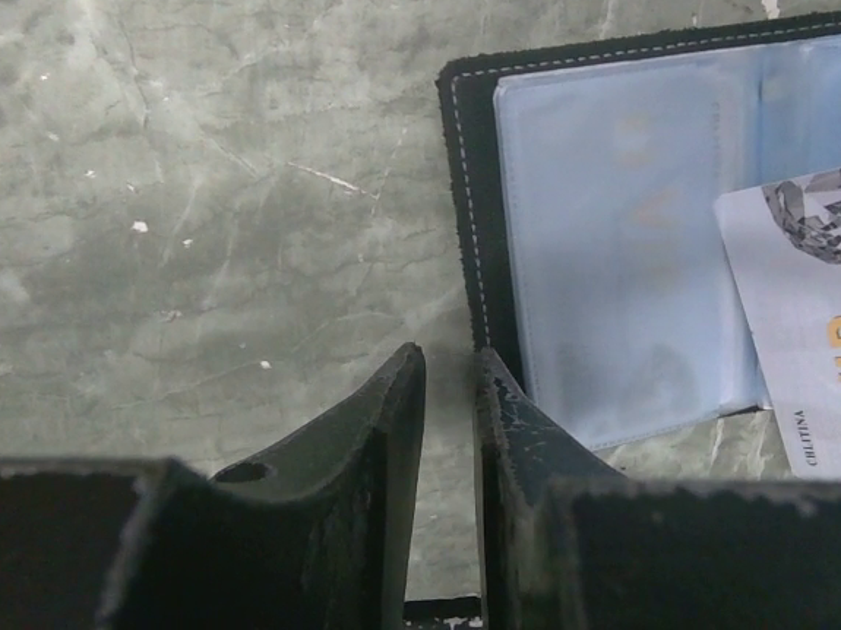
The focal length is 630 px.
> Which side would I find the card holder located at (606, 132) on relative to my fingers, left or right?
right
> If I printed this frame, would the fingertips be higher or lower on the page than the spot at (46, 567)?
higher
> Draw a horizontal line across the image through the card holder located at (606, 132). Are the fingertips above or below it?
below
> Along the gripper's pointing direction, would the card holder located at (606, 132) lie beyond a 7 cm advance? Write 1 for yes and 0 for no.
0
